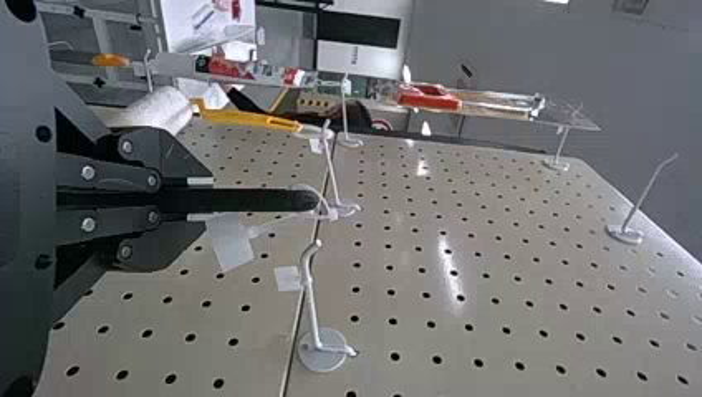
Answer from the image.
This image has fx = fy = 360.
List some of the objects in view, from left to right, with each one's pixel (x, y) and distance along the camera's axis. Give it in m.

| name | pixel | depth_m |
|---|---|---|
| white tape roll | [166, 108] | 0.325 |
| yellow utility knife | [224, 116] | 0.331 |
| white adhesive hook | [323, 349] | 0.240 |
| white adhesive hook | [345, 139] | 0.539 |
| white adhesive hook | [345, 209] | 0.388 |
| red packaged tool | [418, 95] | 0.464 |
| white adhesive hook | [555, 162] | 0.550 |
| white adhesive hook | [623, 232] | 0.399 |

